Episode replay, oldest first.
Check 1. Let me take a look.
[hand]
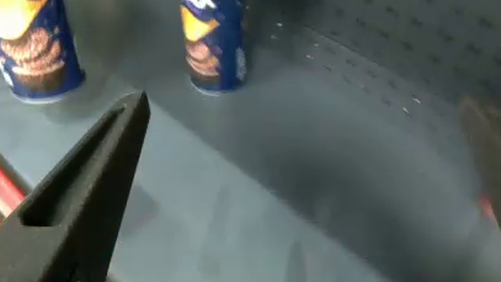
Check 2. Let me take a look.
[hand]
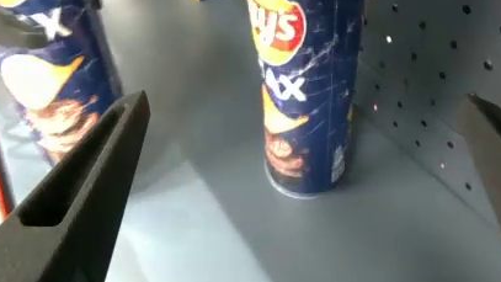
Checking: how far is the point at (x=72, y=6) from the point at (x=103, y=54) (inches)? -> 1.7 in
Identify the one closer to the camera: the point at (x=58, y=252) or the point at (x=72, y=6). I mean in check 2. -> the point at (x=58, y=252)
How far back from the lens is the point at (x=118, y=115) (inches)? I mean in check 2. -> 4.4 in
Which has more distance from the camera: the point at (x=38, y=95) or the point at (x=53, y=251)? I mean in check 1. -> the point at (x=38, y=95)
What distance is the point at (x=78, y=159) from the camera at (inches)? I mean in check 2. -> 3.8 in
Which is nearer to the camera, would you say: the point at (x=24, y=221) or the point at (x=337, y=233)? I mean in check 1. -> the point at (x=24, y=221)
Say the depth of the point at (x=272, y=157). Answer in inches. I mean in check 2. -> 11.7 in
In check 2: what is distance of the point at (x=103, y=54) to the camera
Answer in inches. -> 10.1 in
